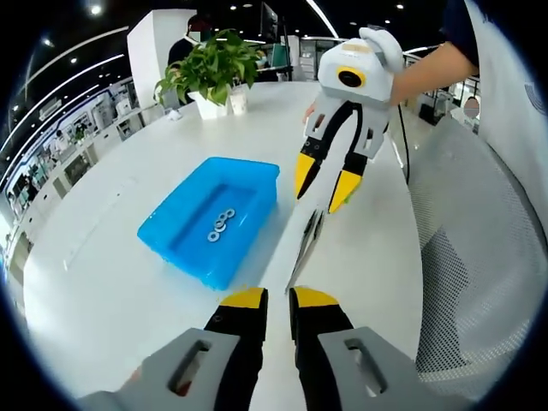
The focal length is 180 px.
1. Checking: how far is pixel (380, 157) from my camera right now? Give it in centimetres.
around 34.7 centimetres
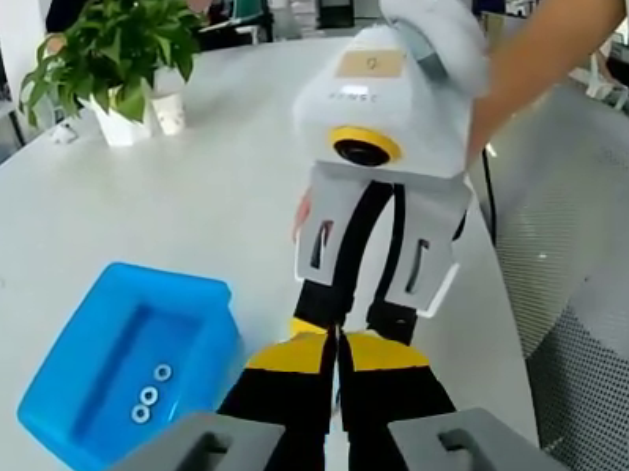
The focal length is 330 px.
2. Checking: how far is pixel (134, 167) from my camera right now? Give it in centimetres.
around 50.2 centimetres
